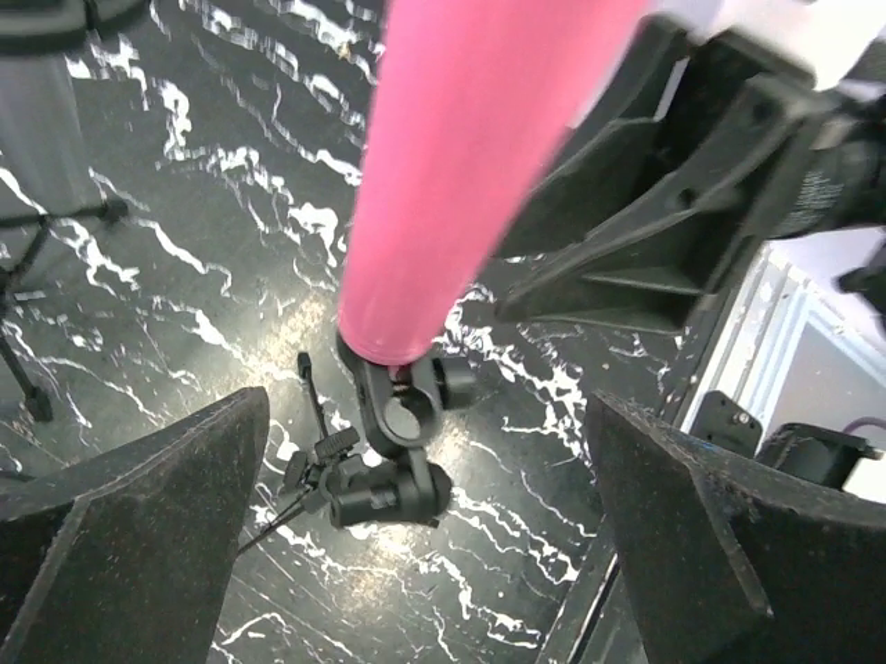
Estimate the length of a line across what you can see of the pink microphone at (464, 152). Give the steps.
Actual size ≈ 3.3 cm
Edge pixels: (377, 94), (526, 193)
Size in the image = √((526 − 377)² + (193 − 94)²) = 179 px
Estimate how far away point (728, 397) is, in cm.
54.0
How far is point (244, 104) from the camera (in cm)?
45.3
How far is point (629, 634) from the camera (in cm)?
45.8
